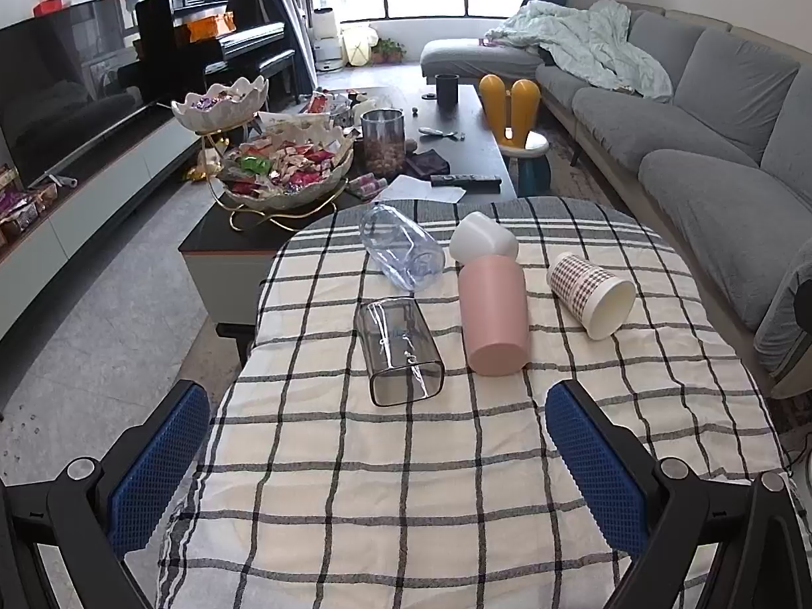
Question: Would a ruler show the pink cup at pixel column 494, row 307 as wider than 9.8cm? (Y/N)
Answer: N

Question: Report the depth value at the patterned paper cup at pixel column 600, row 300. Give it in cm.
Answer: 36.2cm

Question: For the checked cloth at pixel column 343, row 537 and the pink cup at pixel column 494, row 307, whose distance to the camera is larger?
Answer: The pink cup

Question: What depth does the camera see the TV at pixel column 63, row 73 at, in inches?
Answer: 53.1in

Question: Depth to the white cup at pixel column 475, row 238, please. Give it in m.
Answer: 0.467m

